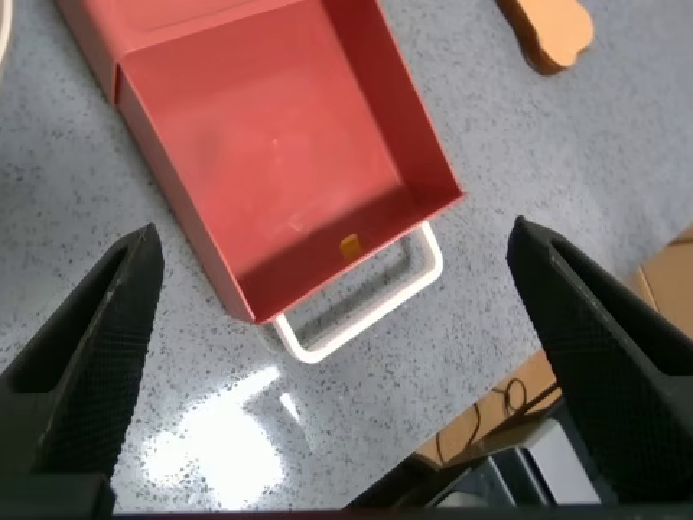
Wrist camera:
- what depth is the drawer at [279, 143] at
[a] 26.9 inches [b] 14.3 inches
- b
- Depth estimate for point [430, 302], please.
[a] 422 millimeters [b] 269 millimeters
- a
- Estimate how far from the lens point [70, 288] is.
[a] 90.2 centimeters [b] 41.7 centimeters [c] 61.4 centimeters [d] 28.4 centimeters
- d
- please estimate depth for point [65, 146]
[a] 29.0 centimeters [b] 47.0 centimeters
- a
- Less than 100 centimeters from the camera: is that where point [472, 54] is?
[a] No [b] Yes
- b
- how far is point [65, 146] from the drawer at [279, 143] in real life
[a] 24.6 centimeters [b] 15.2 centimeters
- b
